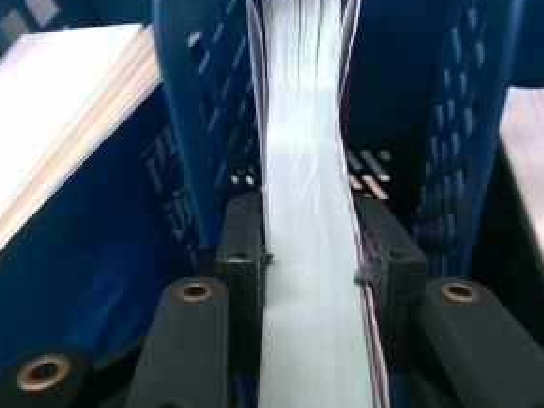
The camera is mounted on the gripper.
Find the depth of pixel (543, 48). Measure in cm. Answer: ~17.0 cm
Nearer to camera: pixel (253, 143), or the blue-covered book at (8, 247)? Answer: the blue-covered book at (8, 247)
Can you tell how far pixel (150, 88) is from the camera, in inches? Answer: ~4.9 in
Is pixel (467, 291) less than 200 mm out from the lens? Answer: yes
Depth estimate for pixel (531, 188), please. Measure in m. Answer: ~0.122 m
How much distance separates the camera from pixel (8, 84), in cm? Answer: ~13.7 cm
